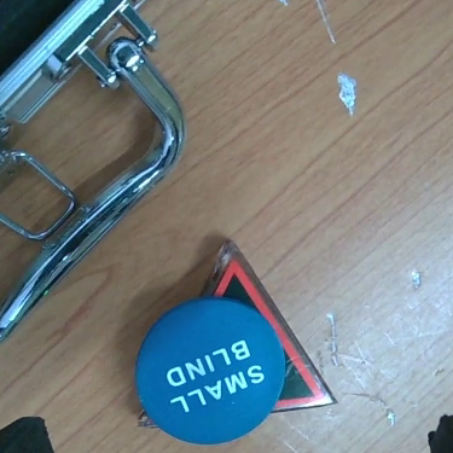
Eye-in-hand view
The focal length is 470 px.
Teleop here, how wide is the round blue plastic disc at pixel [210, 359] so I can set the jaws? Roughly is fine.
Approximately 0.05 m.

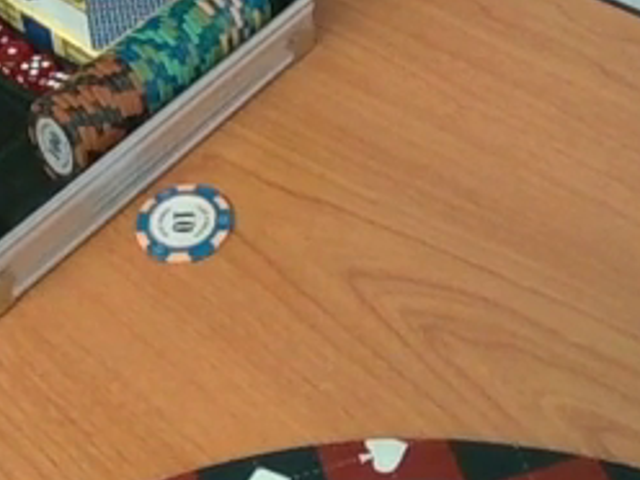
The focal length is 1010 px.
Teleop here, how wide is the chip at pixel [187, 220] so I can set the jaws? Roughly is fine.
Approximately 0.04 m.

